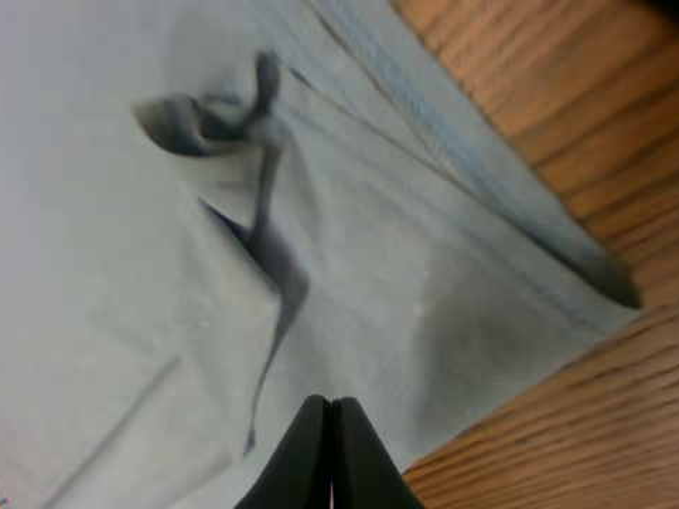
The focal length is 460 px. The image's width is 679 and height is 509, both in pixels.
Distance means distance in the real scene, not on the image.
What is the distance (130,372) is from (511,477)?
6.97 inches

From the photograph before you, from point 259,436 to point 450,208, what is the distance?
134 mm

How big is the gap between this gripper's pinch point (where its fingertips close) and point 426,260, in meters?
0.066

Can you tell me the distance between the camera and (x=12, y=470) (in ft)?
1.047

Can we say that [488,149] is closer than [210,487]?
Yes

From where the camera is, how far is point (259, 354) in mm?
186

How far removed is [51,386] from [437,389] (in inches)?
8.96

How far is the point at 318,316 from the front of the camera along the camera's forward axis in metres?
0.168

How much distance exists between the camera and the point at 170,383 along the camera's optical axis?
21.6cm

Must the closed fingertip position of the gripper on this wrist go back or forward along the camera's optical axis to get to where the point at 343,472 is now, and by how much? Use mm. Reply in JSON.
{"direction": "back", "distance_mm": 30}

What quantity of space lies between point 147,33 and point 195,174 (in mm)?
51

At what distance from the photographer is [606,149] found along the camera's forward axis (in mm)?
116

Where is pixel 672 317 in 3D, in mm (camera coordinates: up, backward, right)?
(-17, -124, 89)

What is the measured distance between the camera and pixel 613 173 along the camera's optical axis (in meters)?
0.118

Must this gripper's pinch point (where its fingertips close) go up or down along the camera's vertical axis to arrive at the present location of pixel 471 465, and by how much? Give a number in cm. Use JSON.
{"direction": "down", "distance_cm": 4.1}

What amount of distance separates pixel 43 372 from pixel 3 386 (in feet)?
0.167

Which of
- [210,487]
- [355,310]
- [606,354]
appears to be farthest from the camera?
[210,487]

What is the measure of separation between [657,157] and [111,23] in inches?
6.99

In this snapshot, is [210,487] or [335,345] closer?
[335,345]

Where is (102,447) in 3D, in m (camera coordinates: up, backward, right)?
(-0.111, -0.260, -0.137)

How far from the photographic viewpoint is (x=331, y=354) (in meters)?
0.171

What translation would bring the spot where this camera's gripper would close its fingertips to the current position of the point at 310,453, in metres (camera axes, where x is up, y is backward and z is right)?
(0.005, 0.027, -0.002)

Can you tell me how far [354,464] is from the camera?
0.211 ft

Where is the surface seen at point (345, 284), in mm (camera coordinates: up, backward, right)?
(-10, -159, 2)

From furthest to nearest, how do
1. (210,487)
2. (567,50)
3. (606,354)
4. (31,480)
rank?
(31,480)
(210,487)
(606,354)
(567,50)

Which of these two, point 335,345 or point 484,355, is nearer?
point 484,355

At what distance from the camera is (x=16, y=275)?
0.238 meters
